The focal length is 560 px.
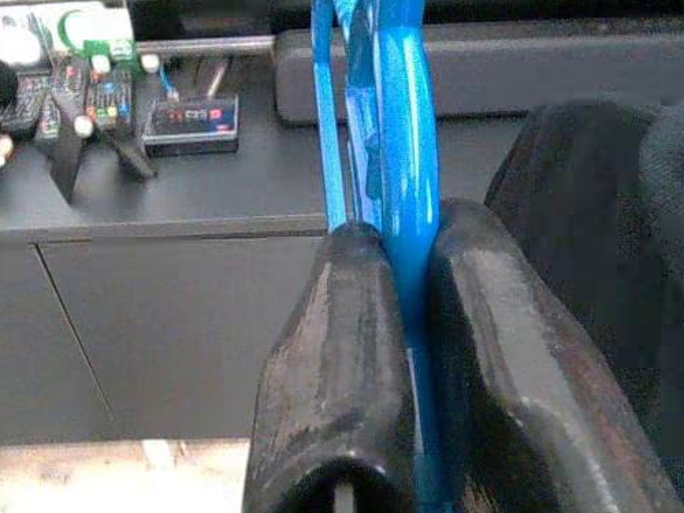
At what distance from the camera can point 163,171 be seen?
55.3 centimetres

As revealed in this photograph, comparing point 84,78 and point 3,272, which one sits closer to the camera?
point 3,272

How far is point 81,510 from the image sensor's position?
858 millimetres

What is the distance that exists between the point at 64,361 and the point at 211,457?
1.299ft

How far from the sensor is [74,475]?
2.960ft

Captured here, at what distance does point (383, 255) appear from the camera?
3.13 inches

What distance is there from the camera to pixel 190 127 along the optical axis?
0.57 meters

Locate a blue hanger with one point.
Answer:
(400,137)

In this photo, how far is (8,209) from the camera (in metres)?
0.50

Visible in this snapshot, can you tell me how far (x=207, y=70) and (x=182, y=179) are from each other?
22.5 centimetres

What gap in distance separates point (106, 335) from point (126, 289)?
85 mm

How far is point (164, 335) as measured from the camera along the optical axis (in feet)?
1.98

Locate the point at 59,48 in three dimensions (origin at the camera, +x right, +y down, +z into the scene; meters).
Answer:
(-0.375, -0.276, 0.714)

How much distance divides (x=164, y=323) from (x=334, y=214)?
454 mm

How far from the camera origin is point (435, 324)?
76 millimetres

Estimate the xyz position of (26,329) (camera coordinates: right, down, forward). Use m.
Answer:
(-0.341, 0.079, 0.582)

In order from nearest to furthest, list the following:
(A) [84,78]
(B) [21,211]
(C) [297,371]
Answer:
(C) [297,371], (B) [21,211], (A) [84,78]

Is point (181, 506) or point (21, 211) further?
point (181, 506)
